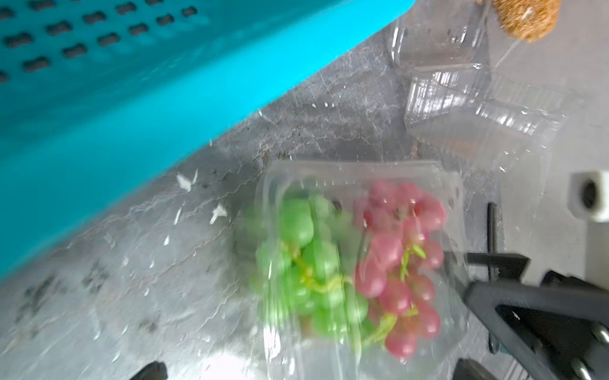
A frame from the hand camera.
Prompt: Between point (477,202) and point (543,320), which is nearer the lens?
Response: point (543,320)

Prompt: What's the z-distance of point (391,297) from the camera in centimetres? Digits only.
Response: 16.3

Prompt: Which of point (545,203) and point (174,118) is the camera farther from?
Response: point (545,203)

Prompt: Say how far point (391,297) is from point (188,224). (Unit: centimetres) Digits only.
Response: 11.6

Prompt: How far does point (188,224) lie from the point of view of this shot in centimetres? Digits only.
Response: 16.3

